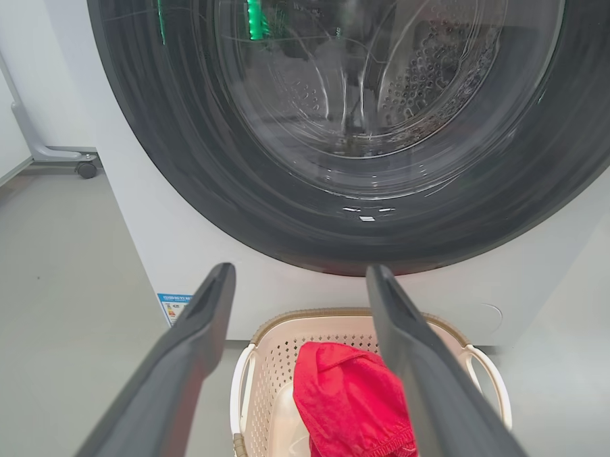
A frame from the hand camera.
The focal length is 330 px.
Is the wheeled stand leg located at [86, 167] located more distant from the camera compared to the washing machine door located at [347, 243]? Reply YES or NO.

YES

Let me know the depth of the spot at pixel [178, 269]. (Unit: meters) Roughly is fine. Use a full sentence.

Along the camera's viewing axis, the spot at pixel [178, 269] is 0.46 m out.

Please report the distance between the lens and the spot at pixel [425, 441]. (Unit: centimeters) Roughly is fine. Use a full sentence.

In this image, the depth of the spot at pixel [425, 441] is roughly 6 cm.

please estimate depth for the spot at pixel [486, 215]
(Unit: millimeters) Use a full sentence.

The spot at pixel [486, 215] is at a depth of 348 mm.

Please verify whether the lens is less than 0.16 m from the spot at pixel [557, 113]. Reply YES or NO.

NO

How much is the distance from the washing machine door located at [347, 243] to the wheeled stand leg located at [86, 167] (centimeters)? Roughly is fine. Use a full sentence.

A string stretched from the washing machine door located at [347, 243] to the wheeled stand leg located at [86, 167] would measure 112 cm.

